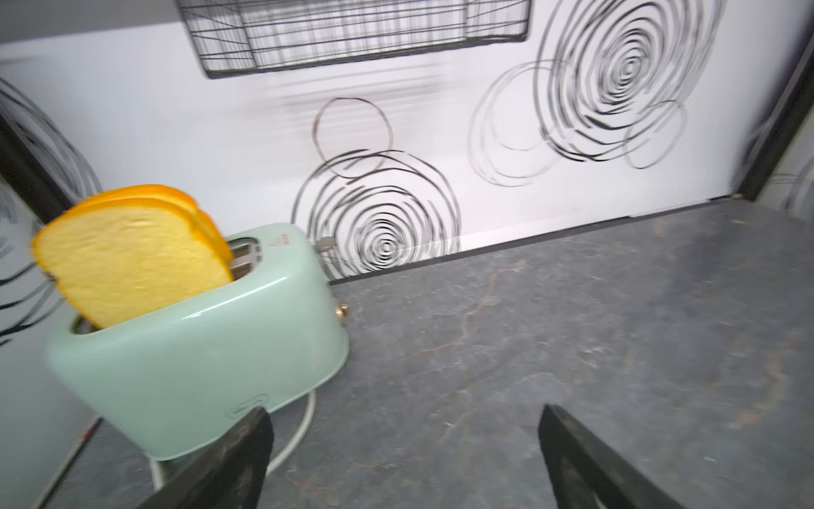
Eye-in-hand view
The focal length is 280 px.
For the fingertips to be even with the mint toaster located at (198, 352), the arm must advance 13 cm.
For alignment with the mint toaster located at (198, 352), the direction of travel is left.
